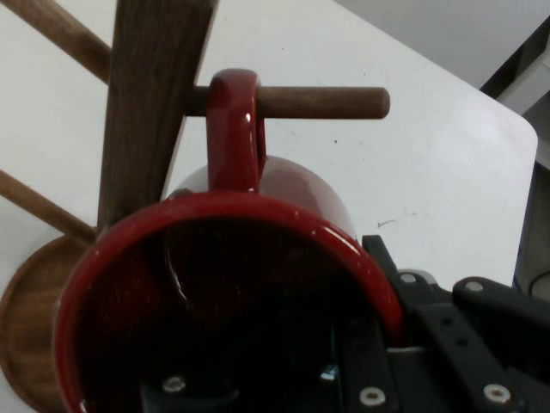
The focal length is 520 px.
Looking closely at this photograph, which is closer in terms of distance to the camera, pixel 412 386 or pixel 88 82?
pixel 412 386

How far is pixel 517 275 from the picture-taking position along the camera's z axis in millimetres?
1268

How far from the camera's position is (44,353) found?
0.345 meters

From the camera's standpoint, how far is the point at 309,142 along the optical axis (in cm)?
52.1

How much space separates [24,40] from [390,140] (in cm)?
36.9

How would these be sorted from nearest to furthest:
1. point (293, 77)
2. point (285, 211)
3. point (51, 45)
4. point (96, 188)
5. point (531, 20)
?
point (285, 211), point (96, 188), point (51, 45), point (293, 77), point (531, 20)

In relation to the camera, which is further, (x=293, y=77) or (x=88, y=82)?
(x=293, y=77)

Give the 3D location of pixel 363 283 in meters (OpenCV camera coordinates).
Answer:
(0.022, 0.020, 0.131)

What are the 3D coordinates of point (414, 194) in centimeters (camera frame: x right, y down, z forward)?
(14.2, -1.2, 53.2)

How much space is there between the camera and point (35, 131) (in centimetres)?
43.8

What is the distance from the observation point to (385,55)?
0.624 metres

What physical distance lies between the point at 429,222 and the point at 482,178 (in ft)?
0.338

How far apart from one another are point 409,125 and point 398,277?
457 millimetres

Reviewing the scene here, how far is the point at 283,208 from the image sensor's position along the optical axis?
127mm

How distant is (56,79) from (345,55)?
0.312 meters

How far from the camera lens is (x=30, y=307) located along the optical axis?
1.153 ft

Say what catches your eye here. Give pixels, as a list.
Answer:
- wooden mug stand [146, 111]

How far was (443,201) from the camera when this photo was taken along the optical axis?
53.9cm
